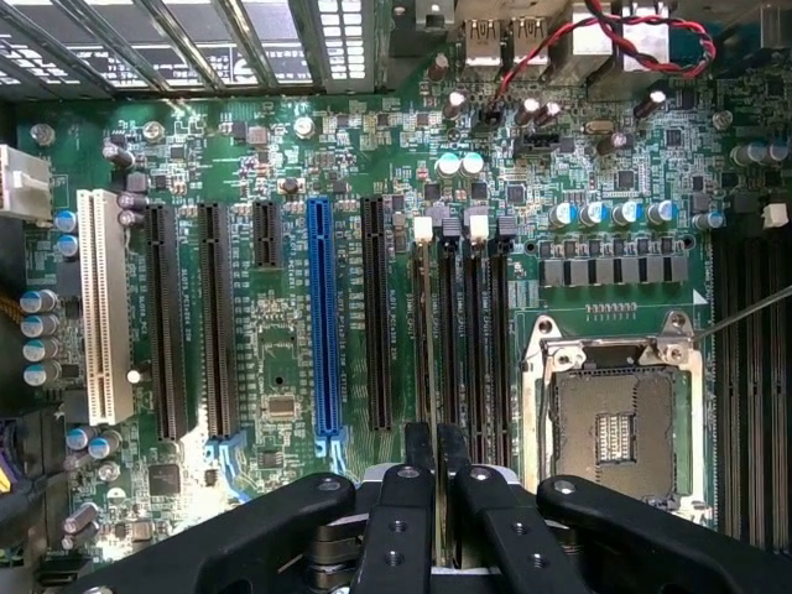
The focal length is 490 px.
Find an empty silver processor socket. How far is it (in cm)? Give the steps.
Position in the image: (616, 421)
Edge pixels: (521, 409), (703, 409)
Span in the image = 703 - 521 = 182 px
Physical span ≈ 7.8 cm
Depth = focal length · physical span / span in the image = 490 · 7.8 / 182 = 21.0 cm
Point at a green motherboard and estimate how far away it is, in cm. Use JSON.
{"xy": [285, 198], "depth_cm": 19.4}
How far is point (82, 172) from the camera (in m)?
0.19
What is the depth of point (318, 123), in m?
0.19
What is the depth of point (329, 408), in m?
0.19
